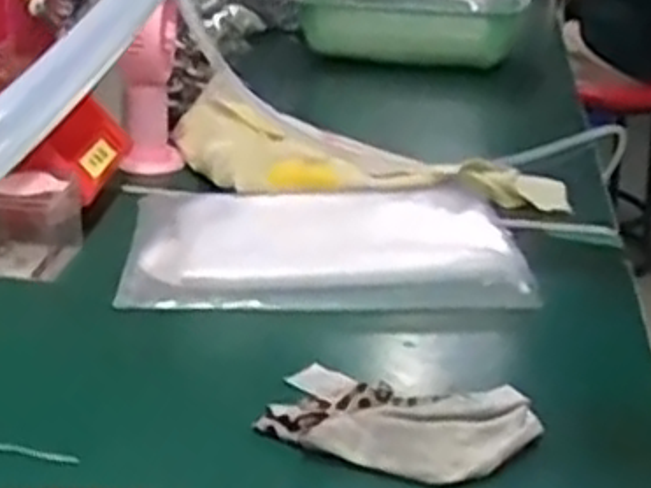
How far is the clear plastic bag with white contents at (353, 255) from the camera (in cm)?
71.4
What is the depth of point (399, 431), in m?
0.51
